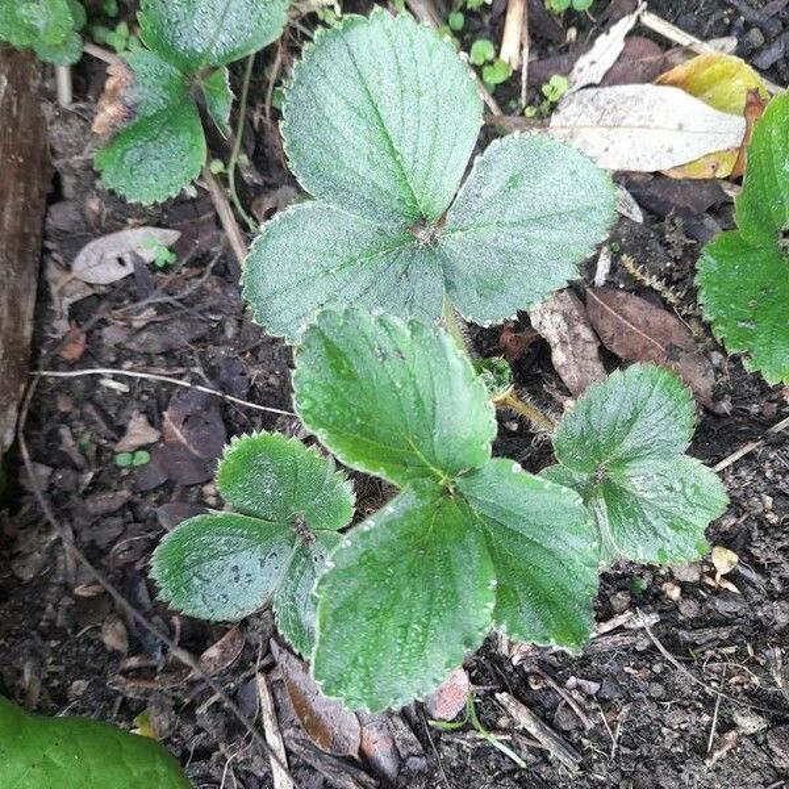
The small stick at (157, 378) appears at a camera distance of 0.47 meters.
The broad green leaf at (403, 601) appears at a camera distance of 0.34 meters.
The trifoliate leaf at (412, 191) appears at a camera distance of 0.40 meters.
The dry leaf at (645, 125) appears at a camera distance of 0.46 meters.
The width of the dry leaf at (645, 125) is 0.03 meters.
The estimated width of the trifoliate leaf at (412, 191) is 0.09 meters.
